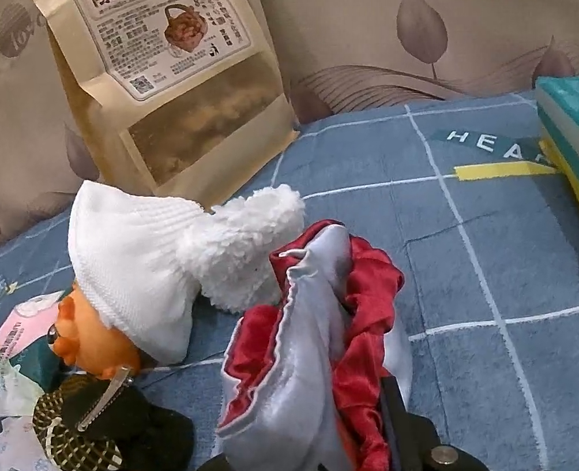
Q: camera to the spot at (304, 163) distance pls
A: Estimated at 292 millimetres.
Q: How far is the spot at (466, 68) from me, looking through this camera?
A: I'd estimate 320 millimetres.
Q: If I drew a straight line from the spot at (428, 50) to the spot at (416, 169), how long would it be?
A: roughly 180 millimetres
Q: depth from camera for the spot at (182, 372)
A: Close to 161 millimetres.
